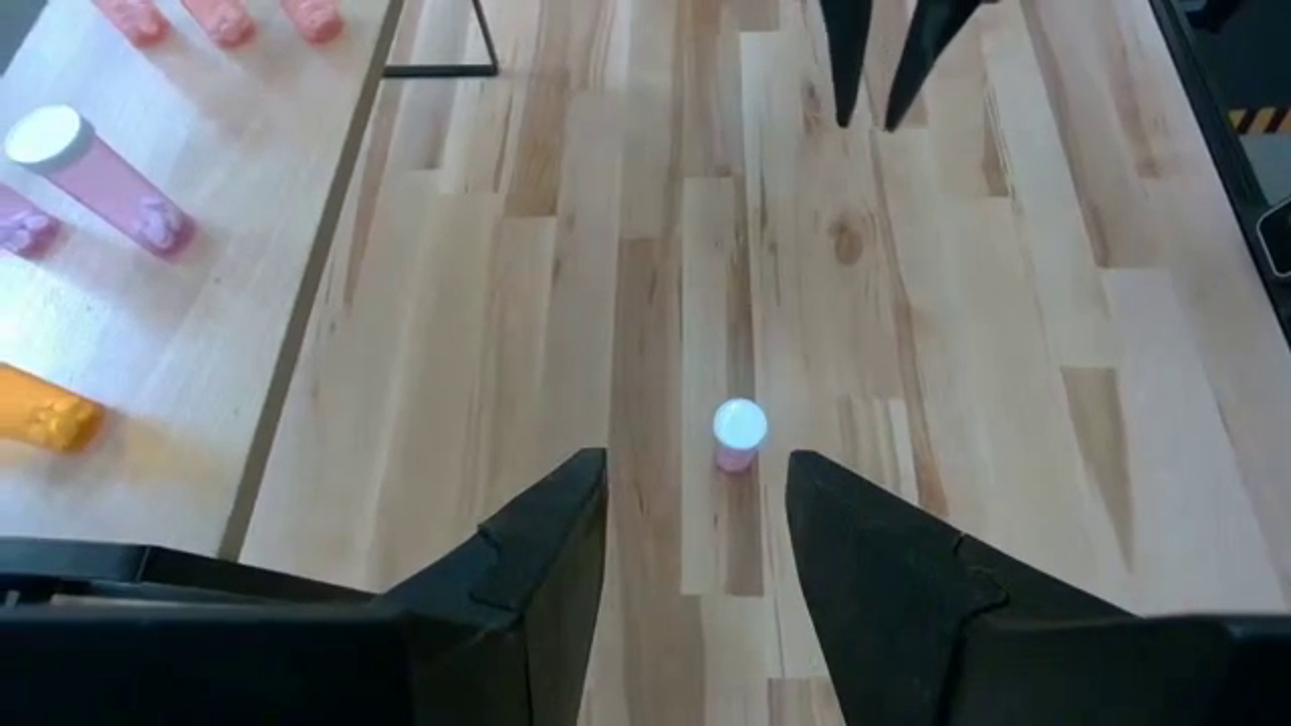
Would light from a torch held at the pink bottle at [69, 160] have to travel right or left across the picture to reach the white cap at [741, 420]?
right
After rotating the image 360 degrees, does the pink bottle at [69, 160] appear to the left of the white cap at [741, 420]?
yes
